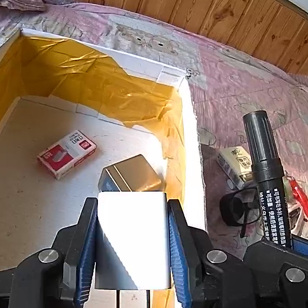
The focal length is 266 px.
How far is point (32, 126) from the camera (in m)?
0.350
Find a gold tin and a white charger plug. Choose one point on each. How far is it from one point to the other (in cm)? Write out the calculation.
Gold tin: at (133, 175), depth ≈ 29.0 cm
White charger plug: at (133, 237), depth ≈ 9.9 cm
Offset across the image ≈ 0.3 cm
Depth offset = 29.0 − 9.9 = 19.1 cm
Distance = √(offset across the image² + depth offset²) = √(0.3² + 19.1²) = 19.1 cm
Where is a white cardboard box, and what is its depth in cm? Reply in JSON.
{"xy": [193, 146], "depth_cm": 24.3}
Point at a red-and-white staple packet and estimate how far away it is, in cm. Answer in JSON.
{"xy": [67, 152], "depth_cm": 32.1}
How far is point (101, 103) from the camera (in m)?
0.375
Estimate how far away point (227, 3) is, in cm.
61.9
